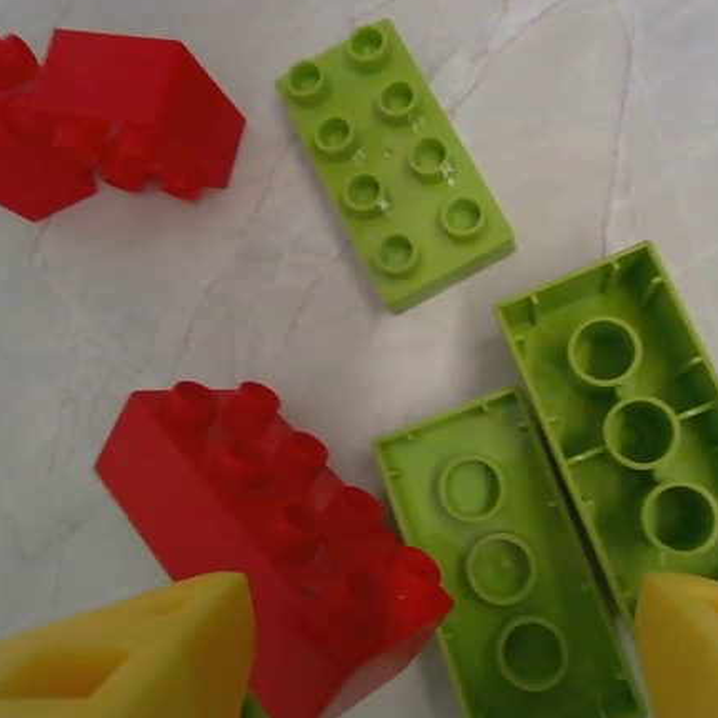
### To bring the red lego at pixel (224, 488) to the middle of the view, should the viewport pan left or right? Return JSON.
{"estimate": "left"}

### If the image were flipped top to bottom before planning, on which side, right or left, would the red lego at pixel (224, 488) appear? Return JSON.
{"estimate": "left"}

